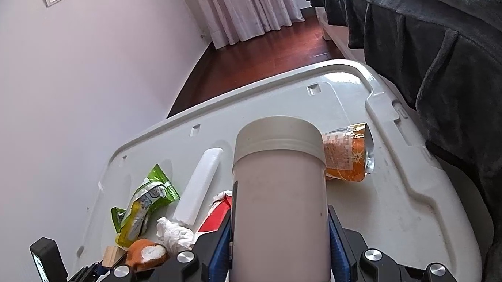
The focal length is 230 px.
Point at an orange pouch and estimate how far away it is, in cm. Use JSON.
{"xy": [346, 154], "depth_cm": 19.1}
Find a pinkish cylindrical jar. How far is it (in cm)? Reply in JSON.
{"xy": [280, 209], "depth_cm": 8.6}
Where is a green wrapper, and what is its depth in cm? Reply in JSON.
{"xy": [146, 205], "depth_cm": 28.1}
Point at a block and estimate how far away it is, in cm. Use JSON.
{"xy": [112, 256], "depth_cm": 22.5}
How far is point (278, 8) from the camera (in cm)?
157.8
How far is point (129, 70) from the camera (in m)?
0.850
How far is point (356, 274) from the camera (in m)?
0.070
